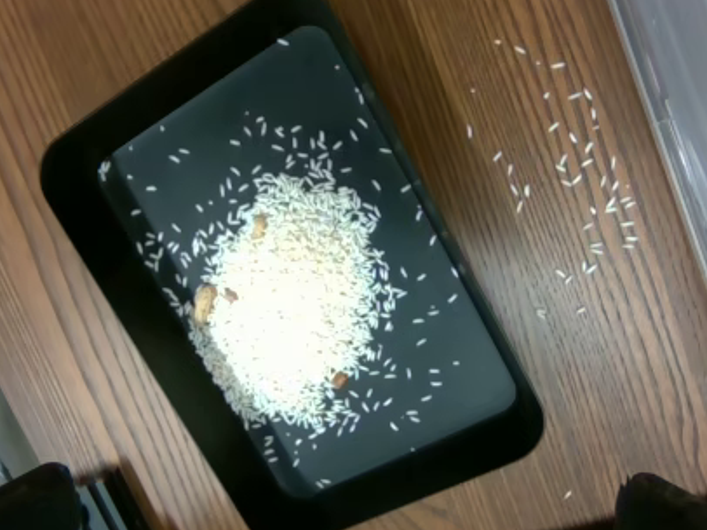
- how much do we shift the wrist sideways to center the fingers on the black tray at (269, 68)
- Maybe 4.5 cm to the left.
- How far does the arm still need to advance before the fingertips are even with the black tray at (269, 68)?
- About 26.7 cm, forward only.
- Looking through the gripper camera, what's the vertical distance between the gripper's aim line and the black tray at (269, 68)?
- It's 4.7 cm up.
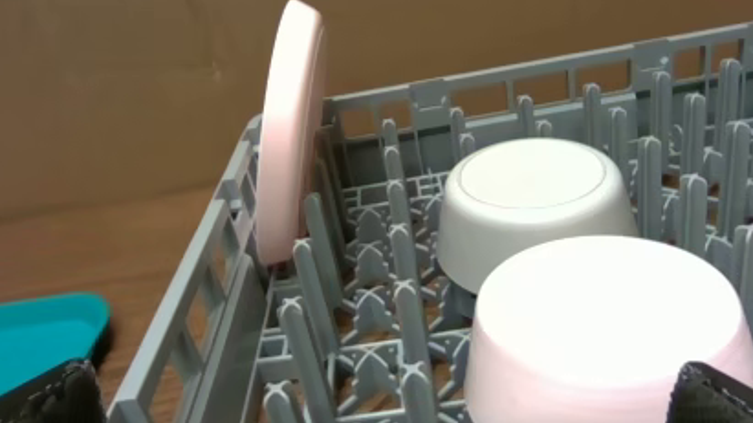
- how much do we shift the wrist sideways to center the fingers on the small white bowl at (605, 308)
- Maybe 8.3 cm to the right.
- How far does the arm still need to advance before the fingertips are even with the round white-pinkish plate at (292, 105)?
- About 24.7 cm, forward only.
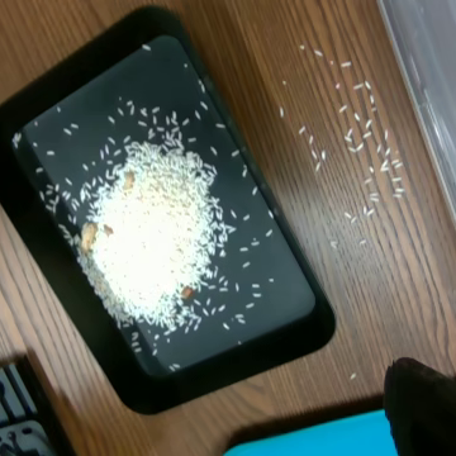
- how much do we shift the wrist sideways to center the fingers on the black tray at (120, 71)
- Maybe 5.5 cm to the left.
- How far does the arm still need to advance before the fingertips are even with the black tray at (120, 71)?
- About 26.9 cm, forward only.
